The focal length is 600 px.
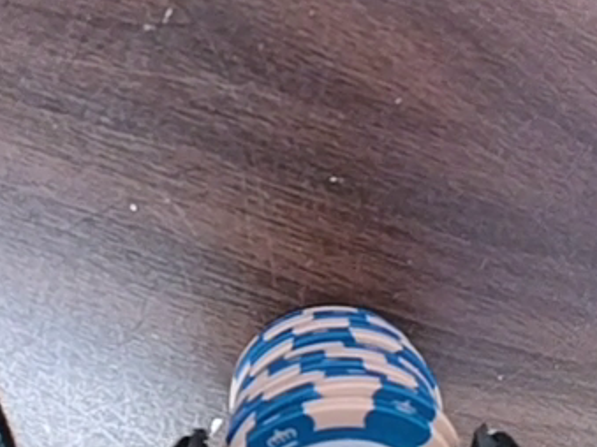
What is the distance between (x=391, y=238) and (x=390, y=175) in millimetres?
12

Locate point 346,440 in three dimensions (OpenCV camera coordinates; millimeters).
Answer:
(7, 32, 85)

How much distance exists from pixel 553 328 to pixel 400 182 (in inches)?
1.89

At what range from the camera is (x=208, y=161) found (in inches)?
4.32

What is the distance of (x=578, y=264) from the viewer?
4.61 inches

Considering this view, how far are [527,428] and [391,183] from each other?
0.067 m

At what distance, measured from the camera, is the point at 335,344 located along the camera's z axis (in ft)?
0.334

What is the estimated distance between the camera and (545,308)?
119 mm

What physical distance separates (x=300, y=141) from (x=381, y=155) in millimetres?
15

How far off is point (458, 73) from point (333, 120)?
1.00 inches

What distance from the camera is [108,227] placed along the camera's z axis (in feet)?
0.368

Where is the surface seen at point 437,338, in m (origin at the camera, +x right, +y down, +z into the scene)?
(0.028, 0.024, 0.119)

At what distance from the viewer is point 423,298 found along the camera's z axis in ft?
0.384

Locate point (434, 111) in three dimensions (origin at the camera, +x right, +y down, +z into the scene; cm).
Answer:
(2.5, -2.1, 10.9)

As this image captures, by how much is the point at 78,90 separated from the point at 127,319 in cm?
4.6

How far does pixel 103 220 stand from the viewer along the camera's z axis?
4.40 inches

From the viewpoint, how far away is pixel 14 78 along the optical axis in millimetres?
105

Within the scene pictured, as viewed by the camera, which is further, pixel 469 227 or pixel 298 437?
pixel 469 227

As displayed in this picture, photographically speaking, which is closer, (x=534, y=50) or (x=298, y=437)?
(x=298, y=437)

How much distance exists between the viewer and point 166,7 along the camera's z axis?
4.06 inches
